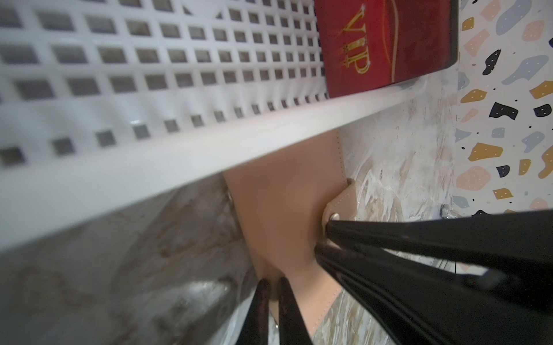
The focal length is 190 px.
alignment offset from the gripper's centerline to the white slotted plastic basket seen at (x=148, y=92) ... 0.04 meters to the left, 0.08 meters up
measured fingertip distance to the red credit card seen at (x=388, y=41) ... 0.13 meters
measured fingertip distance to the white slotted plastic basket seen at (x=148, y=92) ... 0.09 meters
